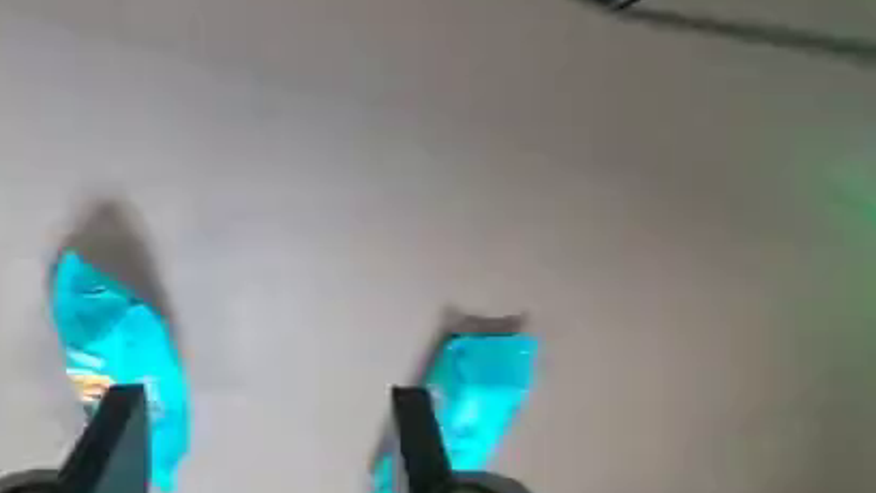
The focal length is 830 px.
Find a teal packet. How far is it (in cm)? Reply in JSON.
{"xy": [116, 341], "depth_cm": 36.7}
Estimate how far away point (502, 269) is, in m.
0.47
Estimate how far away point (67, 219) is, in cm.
39.1
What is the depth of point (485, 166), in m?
0.44
